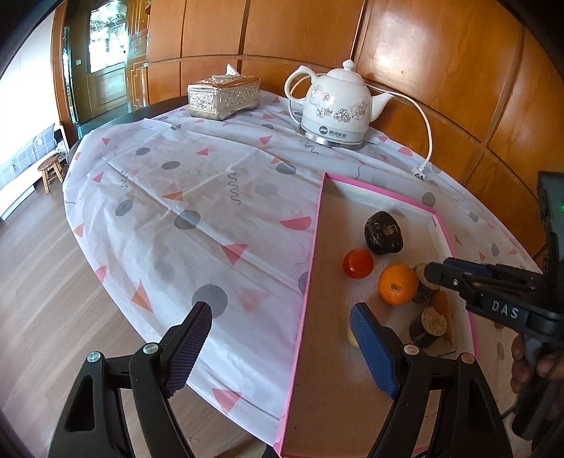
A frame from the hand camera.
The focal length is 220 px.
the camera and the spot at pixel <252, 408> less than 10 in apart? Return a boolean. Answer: true
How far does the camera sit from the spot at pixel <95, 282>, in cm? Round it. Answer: 19 cm
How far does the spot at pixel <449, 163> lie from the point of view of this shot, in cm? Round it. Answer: 40 cm
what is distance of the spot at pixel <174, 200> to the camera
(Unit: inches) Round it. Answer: 10 in
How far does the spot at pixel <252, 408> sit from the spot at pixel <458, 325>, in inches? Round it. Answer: 9 in
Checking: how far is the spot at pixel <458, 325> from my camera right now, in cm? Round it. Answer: 18 cm
